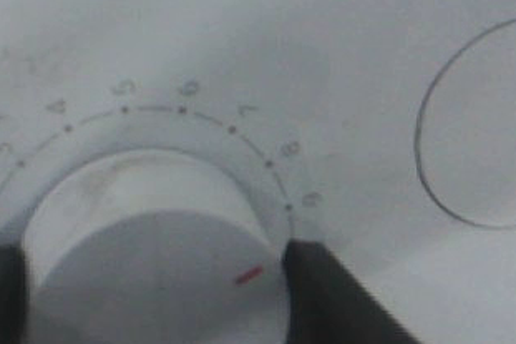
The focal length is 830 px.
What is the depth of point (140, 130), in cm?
11.8
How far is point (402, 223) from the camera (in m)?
0.142
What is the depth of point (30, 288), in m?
0.104
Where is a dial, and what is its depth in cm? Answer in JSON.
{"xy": [146, 314], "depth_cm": 10.4}
